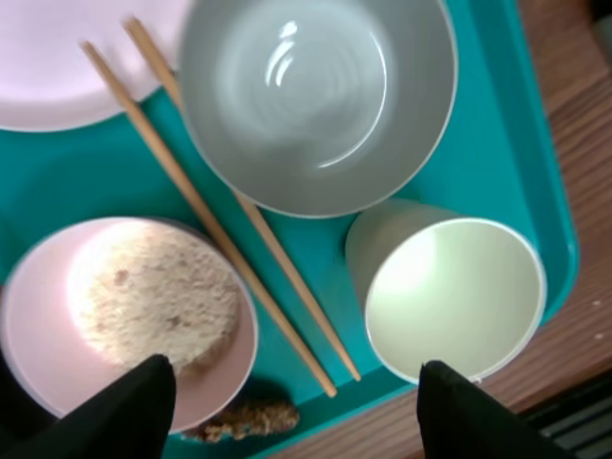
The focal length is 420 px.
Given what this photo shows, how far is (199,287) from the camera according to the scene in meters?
0.225

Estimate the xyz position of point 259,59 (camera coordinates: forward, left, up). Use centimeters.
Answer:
(20.6, 2.3, 8.5)

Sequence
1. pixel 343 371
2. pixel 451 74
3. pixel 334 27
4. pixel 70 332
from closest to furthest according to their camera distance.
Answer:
pixel 451 74 < pixel 334 27 < pixel 70 332 < pixel 343 371

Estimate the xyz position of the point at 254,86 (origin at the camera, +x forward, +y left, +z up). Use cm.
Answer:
(21.0, 2.6, 7.3)

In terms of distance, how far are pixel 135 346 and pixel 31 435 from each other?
0.257ft

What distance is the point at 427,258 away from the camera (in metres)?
0.239

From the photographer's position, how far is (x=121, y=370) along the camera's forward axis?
0.238 m

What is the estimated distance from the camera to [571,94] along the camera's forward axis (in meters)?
0.241

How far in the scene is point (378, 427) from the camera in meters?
0.292

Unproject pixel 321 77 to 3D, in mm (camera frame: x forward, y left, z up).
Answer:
(214, -8, 79)

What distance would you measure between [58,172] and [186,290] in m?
0.092

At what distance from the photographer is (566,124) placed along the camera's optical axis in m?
0.246

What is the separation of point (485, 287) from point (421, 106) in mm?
92

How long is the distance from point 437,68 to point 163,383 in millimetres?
171

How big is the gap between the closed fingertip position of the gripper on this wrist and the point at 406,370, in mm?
98

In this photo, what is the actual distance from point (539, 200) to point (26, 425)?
324mm

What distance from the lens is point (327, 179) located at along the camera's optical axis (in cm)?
22.0

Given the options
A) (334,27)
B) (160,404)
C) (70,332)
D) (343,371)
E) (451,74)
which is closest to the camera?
(160,404)

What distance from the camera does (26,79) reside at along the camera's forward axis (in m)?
0.197

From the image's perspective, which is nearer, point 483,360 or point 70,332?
point 483,360

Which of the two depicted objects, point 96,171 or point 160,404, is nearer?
point 160,404

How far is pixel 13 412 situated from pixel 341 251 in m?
0.207

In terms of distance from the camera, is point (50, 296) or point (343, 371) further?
point (343, 371)

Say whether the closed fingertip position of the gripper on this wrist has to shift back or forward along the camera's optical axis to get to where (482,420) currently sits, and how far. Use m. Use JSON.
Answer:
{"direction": "back", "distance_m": 0.028}

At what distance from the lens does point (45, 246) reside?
0.178m

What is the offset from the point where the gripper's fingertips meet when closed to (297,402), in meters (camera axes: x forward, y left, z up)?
(0.179, 0.003, -0.081)

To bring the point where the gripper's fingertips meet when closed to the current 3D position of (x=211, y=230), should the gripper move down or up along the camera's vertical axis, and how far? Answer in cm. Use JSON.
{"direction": "up", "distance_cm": 3.4}
